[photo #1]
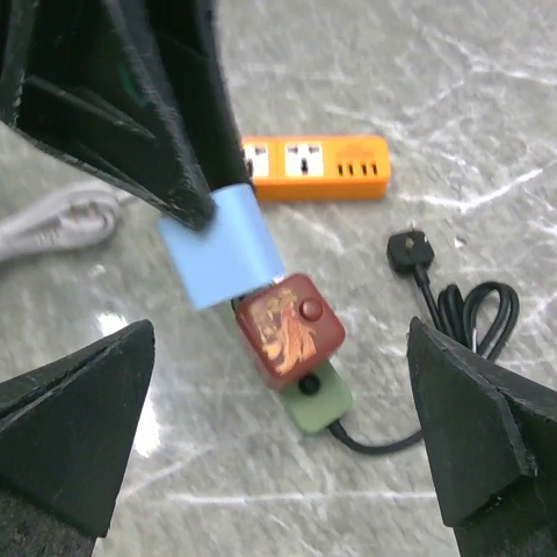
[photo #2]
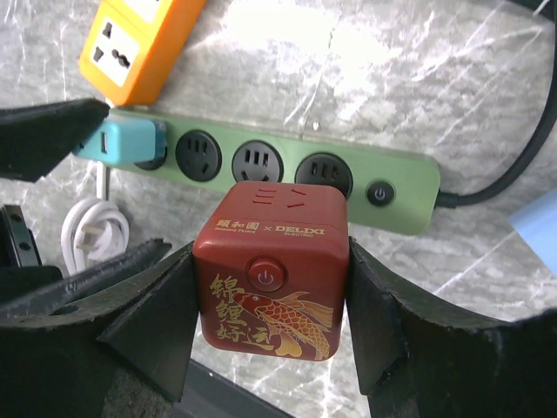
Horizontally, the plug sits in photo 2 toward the left.
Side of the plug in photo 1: right.
